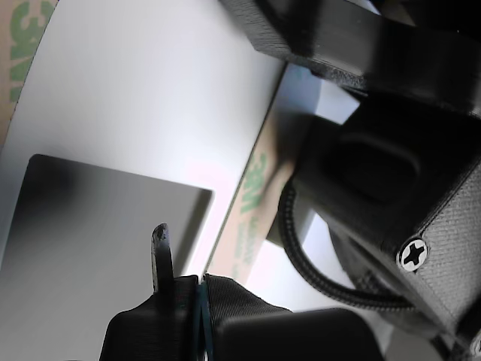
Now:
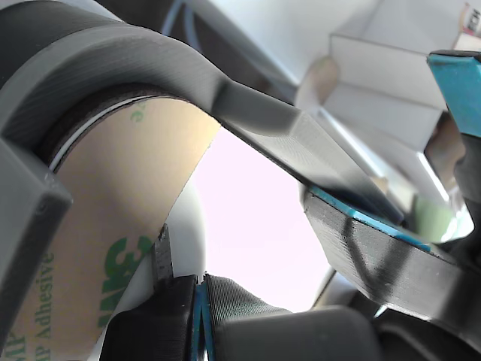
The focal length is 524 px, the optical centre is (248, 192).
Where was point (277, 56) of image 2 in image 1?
out of view
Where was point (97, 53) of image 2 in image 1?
out of view
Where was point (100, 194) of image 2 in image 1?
out of view
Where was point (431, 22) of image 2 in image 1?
out of view
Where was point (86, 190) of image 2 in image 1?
out of view
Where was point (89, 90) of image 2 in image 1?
out of view
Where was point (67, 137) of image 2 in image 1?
out of view
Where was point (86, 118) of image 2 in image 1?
out of view
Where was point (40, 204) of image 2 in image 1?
out of view
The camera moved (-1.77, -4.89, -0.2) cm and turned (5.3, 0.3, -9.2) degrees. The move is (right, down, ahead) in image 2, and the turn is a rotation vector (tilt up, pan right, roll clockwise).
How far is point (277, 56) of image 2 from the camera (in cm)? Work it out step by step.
Match in image 1: out of view, so can't triangulate
Depth ≈ 26.6 cm
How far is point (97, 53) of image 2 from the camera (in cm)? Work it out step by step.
Match in image 1: out of view, so can't triangulate
Depth ≈ 8.6 cm
